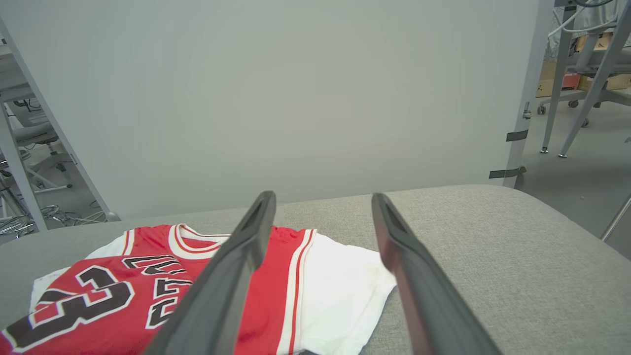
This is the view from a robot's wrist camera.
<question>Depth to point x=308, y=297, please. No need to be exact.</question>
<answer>24 centimeters</answer>
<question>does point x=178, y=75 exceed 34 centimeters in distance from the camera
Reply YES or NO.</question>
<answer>YES</answer>
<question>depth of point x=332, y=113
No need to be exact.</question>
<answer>55 centimeters</answer>
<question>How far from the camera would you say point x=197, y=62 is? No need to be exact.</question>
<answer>53 centimeters</answer>
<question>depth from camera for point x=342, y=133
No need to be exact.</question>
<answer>57 centimeters</answer>
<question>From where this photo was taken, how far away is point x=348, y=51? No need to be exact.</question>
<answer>49 centimeters</answer>
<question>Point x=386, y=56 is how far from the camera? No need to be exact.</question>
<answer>49 centimeters</answer>
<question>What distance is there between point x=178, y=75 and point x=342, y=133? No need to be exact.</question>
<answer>41 centimeters</answer>
